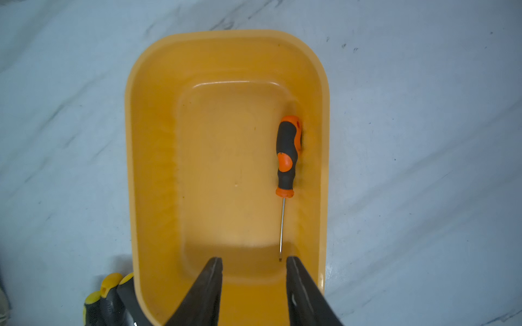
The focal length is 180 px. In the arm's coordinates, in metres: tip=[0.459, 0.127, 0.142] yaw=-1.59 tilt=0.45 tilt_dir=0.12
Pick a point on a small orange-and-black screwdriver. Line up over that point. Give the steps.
Small orange-and-black screwdriver: pixel (287, 152)
Spot straight below the gripper: (262, 209)
Error right in the picture: about 0.025 m
Error up in the picture: about 0.058 m
Picture right, in the arm's axes = (cos(yaw), sin(yaw)) = (cos(-1.59), sin(-1.59)) = (-0.019, -1.000)
Picture up, in the arm's axes = (-sin(yaw), cos(yaw)) = (1.000, -0.019)
Move = error right * picture right + error up * picture up = 0.025 * (-0.019, -1.000) + 0.058 * (1.000, -0.019) = (0.058, -0.026) m
New position = tip + move = (0.459, 0.127) + (0.058, -0.026) = (0.517, 0.101) m
Distance to move = sqrt(0.058^2 + (-0.026)^2) = 0.064 m
Lined up before the move (within 0.02 m)? 0.064 >= 0.02, so no
